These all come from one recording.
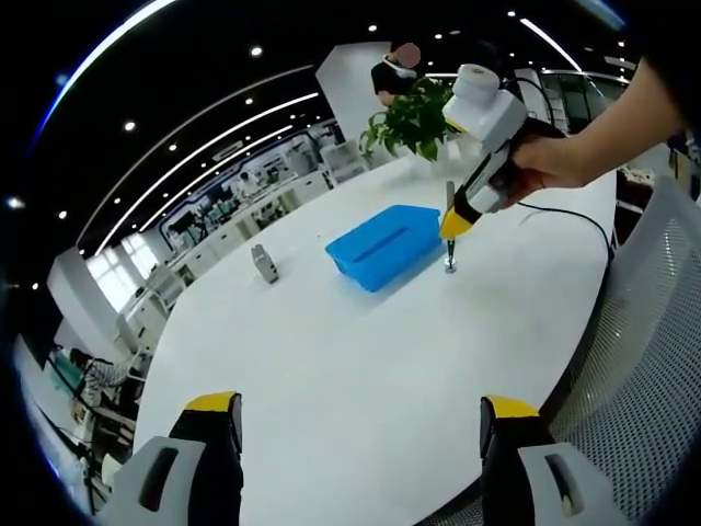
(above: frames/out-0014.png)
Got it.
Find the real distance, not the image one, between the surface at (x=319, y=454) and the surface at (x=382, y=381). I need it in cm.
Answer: Around 9.6 cm.
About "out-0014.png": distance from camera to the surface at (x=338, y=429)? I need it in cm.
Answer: Around 18.6 cm.
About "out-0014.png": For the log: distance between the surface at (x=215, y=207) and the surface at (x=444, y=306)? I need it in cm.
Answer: Around 565.0 cm.
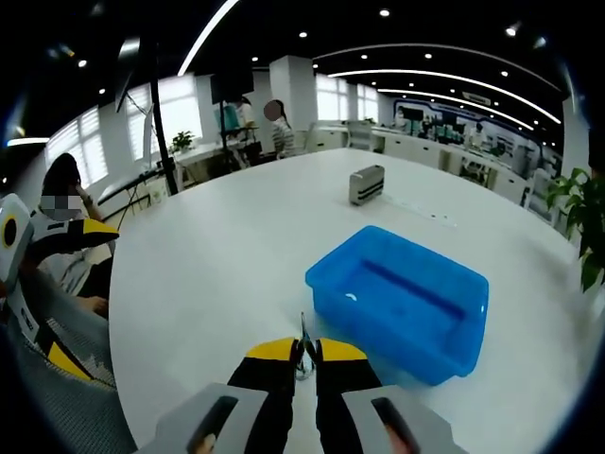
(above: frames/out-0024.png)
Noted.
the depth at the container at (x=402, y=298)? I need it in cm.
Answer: Around 20.3 cm.
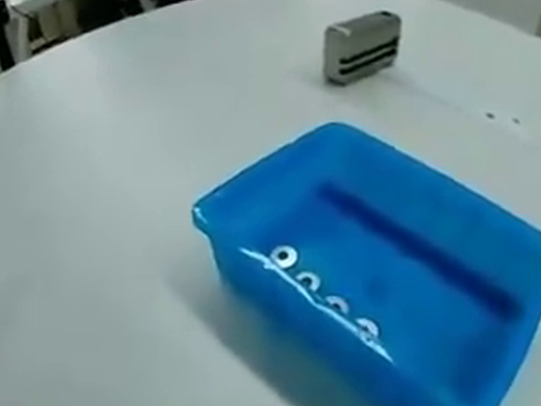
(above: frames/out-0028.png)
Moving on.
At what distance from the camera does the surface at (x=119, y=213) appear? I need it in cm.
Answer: Around 26.8 cm.
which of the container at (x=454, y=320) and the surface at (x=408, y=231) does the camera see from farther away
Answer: The surface at (x=408, y=231).
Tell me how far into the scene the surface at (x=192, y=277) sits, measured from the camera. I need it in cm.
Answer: Around 22.5 cm.
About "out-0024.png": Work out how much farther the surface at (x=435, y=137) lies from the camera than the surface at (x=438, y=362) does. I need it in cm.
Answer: Around 386.0 cm.
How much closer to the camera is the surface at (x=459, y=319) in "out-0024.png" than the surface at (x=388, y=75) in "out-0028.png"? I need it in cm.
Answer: 26.8 cm.
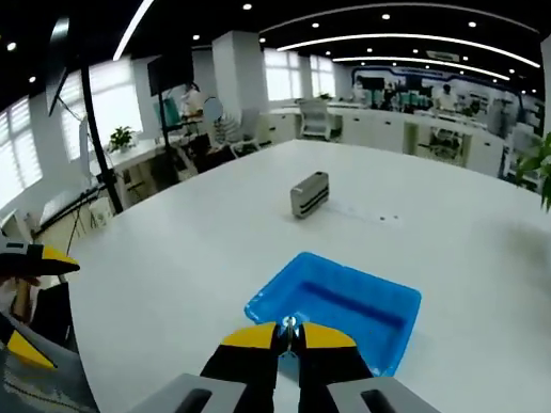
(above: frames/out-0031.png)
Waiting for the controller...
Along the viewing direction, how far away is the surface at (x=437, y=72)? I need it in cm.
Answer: Around 377.6 cm.
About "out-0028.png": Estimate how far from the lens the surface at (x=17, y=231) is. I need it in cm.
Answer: Around 25.8 cm.
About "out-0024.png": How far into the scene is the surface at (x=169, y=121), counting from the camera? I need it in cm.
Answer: Around 289.7 cm.
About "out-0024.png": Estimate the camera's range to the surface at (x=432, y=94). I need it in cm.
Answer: Around 377.5 cm.
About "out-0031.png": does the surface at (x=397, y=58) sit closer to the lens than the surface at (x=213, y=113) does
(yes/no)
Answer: No.
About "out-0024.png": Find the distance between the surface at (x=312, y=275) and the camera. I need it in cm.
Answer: Around 17.5 cm.
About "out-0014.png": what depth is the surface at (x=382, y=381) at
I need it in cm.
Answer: Around 21.2 cm.
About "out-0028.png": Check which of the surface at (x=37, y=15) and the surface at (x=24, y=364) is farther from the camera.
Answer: The surface at (x=37, y=15).
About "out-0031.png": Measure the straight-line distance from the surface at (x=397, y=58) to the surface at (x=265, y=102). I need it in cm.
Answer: Around 382.9 cm.
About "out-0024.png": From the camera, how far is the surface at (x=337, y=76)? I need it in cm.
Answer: Around 446.6 cm.
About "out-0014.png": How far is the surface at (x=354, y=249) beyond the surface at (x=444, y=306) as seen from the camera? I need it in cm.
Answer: Around 14.8 cm.
